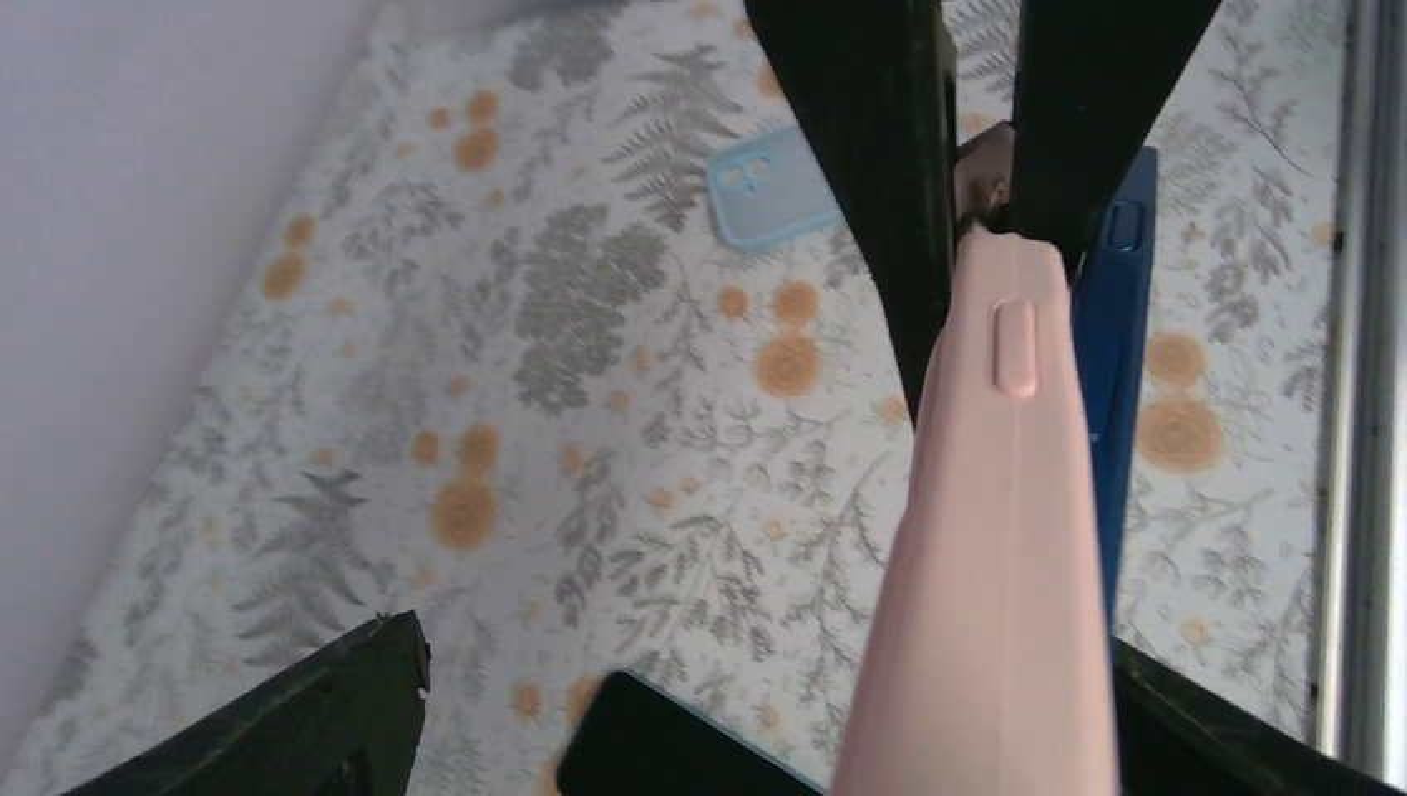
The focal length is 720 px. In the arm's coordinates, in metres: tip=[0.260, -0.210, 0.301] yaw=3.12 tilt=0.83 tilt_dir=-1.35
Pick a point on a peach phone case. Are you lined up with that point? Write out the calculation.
Peach phone case: pixel (984, 692)
Going straight down, the gripper lands at: (871, 663)
Gap right in the picture ≈ 0.029 m
Gap up in the picture ≈ -0.003 m
Picture right, in the arm's axes = (cos(yaw), sin(yaw)) = (cos(3.12), sin(3.12)) = (-1.000, 0.022)
Picture up, in the arm's axes = (-sin(yaw), cos(yaw)) = (-0.022, -1.000)
Move = gap right × picture right + gap up × picture up = 0.029 × (-1.000, 0.022) + (-0.003) × (-0.022, -1.000) = (-0.029, 0.004) m
Goal = tip + move = (0.260, -0.210) + (-0.029, 0.004) = (0.231, -0.206) m
Length of the move = √((-0.029)² + 0.004²) = 0.029 m
Lined up (within 0.02 m)? 0.029 ≥ 0.02, so no
